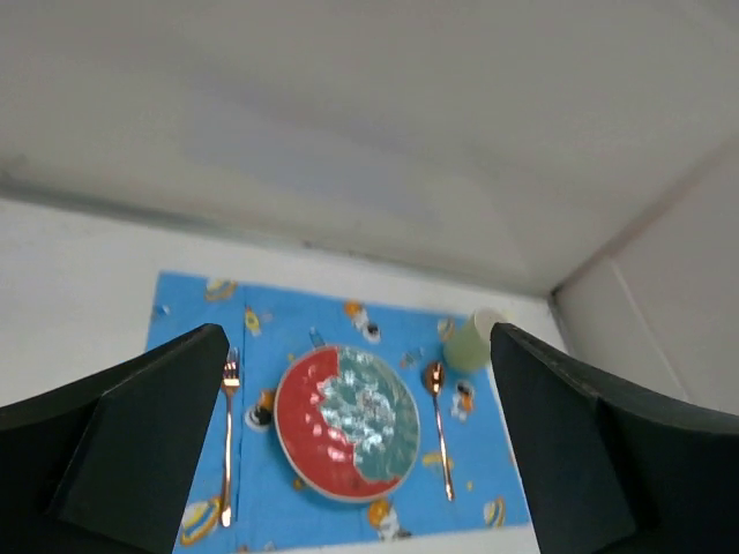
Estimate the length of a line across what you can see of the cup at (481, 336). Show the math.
Real size ≈ 12.2 cm
Opposite edges: (450, 367), (501, 317)
Size in pixels = √((501 - 450)² + (367 - 317)²) = 71 px
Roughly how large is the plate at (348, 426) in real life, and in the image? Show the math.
Real size ≈ 21.5 cm
Opposite edges: (312, 352), (384, 496)
Size in pixels = √((384 - 312)² + (496 - 352)²) = 161 px
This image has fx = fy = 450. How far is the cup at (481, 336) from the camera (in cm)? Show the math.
Distance = focal length · real size / size in pixels = 450 · 12.2 / 71 = 77.3 cm
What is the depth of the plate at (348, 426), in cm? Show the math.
Distance = focal length · real size / size in pixels = 450 · 21.5 / 161 = 60.1 cm
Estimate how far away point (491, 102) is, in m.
0.639
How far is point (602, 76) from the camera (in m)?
0.629
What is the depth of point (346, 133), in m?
0.650
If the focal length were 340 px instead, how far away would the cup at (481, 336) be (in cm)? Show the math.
Distance = focal length · real size / size in pixels = 340 · 12.2 / 71 = 58.4 cm
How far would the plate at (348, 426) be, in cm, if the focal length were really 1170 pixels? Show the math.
Distance = focal length · real size / size in pixels = 1170 · 21.5 / 161 = 156.2 cm
